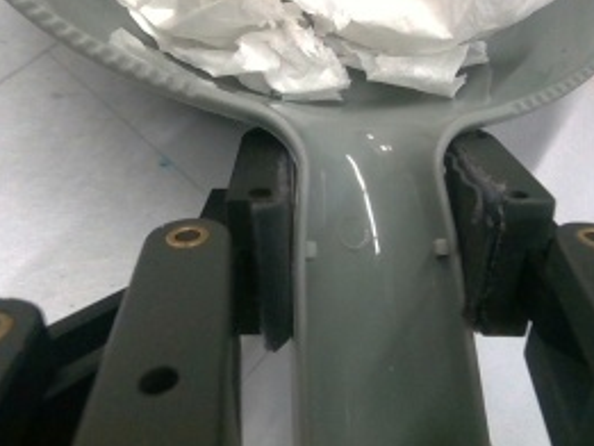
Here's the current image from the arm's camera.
<question>Depth-wise, which is further back, the grey dustpan seen at column 385, row 312 or the spot at pixel column 51, row 128? Answer in a sentence.</question>
<answer>It would be the spot at pixel column 51, row 128.</answer>
<question>How far is the spot at pixel column 458, row 419 from me, looking through this camera? Tell me briefly.</question>
<answer>Looks like 72 millimetres.</answer>
<question>whether the spot at pixel column 499, row 53 is farther from the viewer than the spot at pixel column 353, row 337</question>
<answer>Yes</answer>
<question>Now find how far the grey dustpan seen at column 385, row 312 is from the spot at pixel column 458, row 419. Tell me briefly.</question>
<answer>approx 19 millimetres</answer>
<question>What's the range from the camera to the spot at pixel column 347, row 226? Tell me briefly.</question>
<answer>86 millimetres from the camera.</answer>
<question>Checking: how far is the spot at pixel column 315, row 237 from my camera right now? Tell me briefly.</question>
<answer>Depth: 85 millimetres.</answer>
<question>What's the depth of the spot at pixel column 228, row 230 in this frame? Answer in a sentence.</question>
<answer>The spot at pixel column 228, row 230 sits about 75 millimetres away.</answer>
<question>The spot at pixel column 228, row 230 from the spot at pixel column 353, row 337, distance? Tell me briefly.</question>
<answer>roughly 26 millimetres</answer>
